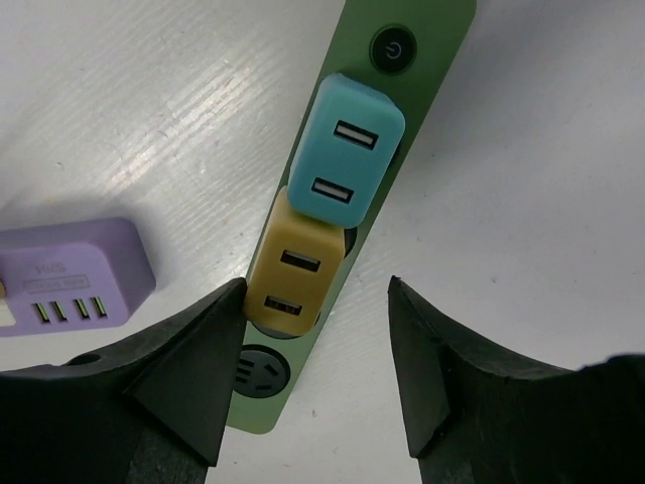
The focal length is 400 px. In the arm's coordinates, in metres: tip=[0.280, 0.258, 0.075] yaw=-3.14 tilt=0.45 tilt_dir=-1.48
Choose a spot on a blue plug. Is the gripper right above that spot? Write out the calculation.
Blue plug: at (346, 151)
Spot straight below the gripper: (316, 289)
Gap right in the image ~ 0.011 m
Gap up in the image ~ 0.054 m
Image right, in the arm's axes = (cos(yaw), sin(yaw)) = (cos(-3.14), sin(-3.14)) = (-1.000, -0.002)
Image up, in the arm's axes = (-sin(yaw), cos(yaw)) = (0.002, -1.000)
Move = gap right * image right + gap up * image up = 0.011 * (-1.000, -0.002) + 0.054 * (0.002, -1.000) = (-0.011, -0.054) m
Goal = tip + move = (0.280, 0.258) + (-0.011, -0.054) = (0.269, 0.204) m
Length of the move = sqrt((-0.011)**2 + (-0.054)**2) = 0.055 m
Lined up (within 0.02 m)? 0.055 >= 0.02, so no
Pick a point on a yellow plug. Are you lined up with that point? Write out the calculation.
Yellow plug: at (295, 263)
Spot straight below the gripper: (316, 289)
Gap right in the image ~ -0.005 m
Gap up in the image ~ 0.019 m
Image right, in the arm's axes = (cos(yaw), sin(yaw)) = (cos(-3.14), sin(-3.14)) = (-1.000, -0.002)
Image up, in the arm's axes = (-sin(yaw), cos(yaw)) = (0.002, -1.000)
Move = gap right * image right + gap up * image up = -0.005 * (-1.000, -0.002) + 0.019 * (0.002, -1.000) = (0.005, -0.019) m
Goal = tip + move = (0.280, 0.258) + (0.005, -0.019) = (0.285, 0.239) m
Length of the move = sqrt(0.005**2 + (-0.019)**2) = 0.01965 m
Lined up (within 0.02 m)? 0.01965 < 0.02, so yes
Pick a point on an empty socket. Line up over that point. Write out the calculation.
Empty socket: at (264, 368)
Spot straight below the gripper: (316, 289)
Gap right in the image ~ -0.032 m
Gap up in the image ~ -0.071 m
Image right, in the arm's axes = (cos(yaw), sin(yaw)) = (cos(-3.14), sin(-3.14)) = (-1.000, -0.002)
Image up, in the arm's axes = (-sin(yaw), cos(yaw)) = (0.002, -1.000)
Move = gap right * image right + gap up * image up = -0.032 * (-1.000, -0.002) + (-0.071) * (0.002, -1.000) = (0.032, 0.071) m
Goal = tip + move = (0.280, 0.258) + (0.032, 0.071) = (0.312, 0.329) m
Length of the move = sqrt(0.032**2 + 0.071**2) = 0.078 m
Lined up to begin with (within 0.02 m)? 0.078 >= 0.02, so no
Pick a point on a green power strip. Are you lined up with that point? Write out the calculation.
Green power strip: at (423, 61)
Spot straight below the gripper: (316, 289)
Gap right in the image ~ 0.038 m
Gap up in the image ~ 0.079 m
Image right, in the arm's axes = (cos(yaw), sin(yaw)) = (cos(-3.14), sin(-3.14)) = (-1.000, -0.002)
Image up, in the arm's axes = (-sin(yaw), cos(yaw)) = (0.002, -1.000)
Move = gap right * image right + gap up * image up = 0.038 * (-1.000, -0.002) + 0.079 * (0.002, -1.000) = (-0.038, -0.079) m
Goal = tip + move = (0.280, 0.258) + (-0.038, -0.079) = (0.242, 0.179) m
Length of the move = sqrt((-0.038)**2 + (-0.079)**2) = 0.088 m
Lined up (within 0.02 m)? 0.088 >= 0.02, so no
